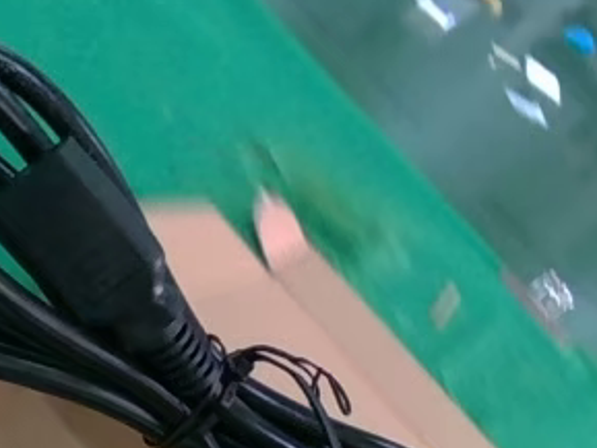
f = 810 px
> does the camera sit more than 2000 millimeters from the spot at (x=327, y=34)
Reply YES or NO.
YES.
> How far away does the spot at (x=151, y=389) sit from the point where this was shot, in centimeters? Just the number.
13.7
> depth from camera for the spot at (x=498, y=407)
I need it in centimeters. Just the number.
52.0
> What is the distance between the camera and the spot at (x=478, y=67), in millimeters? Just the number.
3691
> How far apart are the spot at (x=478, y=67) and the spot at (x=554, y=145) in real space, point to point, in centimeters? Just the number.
48.8
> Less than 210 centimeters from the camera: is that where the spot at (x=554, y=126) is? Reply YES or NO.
NO.
